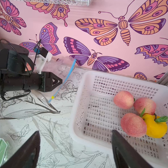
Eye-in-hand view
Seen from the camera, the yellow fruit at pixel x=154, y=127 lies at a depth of 329 mm.
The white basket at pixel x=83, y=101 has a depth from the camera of 372 mm.
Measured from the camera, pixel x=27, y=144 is 72 mm away.
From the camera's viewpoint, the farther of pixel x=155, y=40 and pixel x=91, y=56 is pixel x=91, y=56.
